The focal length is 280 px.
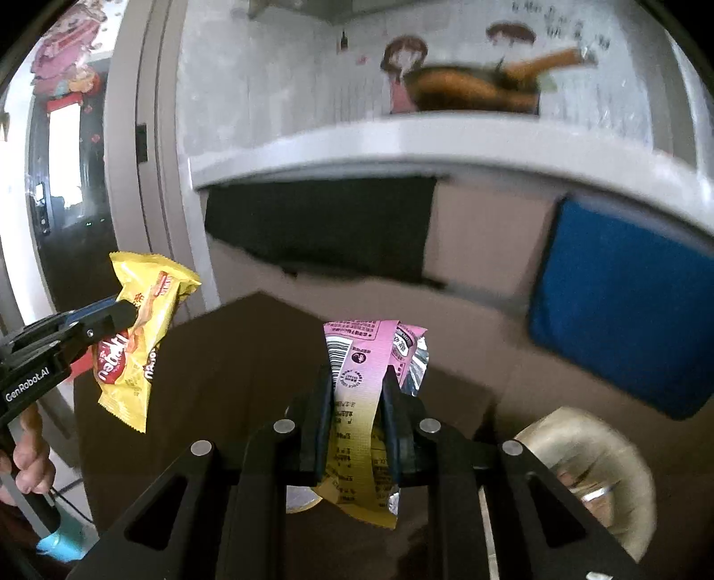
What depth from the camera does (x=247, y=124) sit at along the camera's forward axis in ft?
2.590

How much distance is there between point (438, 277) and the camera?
1.151ft

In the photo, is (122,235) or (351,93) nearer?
(122,235)

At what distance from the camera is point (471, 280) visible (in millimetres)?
320

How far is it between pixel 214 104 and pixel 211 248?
51.8 cm

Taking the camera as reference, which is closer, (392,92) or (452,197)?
(452,197)

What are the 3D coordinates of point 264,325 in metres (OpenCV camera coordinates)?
(-0.178, 0.047, 0.520)

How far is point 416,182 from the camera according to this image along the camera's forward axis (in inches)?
12.25

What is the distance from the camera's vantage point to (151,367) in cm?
11.8

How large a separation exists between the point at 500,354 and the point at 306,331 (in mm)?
336

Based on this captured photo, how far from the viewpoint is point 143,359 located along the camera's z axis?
117 millimetres

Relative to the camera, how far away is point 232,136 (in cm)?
76.6

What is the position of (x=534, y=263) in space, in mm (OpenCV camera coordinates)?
(200, -42, 258)

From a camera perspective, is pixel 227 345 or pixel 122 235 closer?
pixel 227 345

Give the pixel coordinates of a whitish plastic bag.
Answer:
(602,446)

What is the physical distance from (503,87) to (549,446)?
0.539 meters

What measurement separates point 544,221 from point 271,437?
304 mm

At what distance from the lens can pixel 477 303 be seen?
0.335 metres
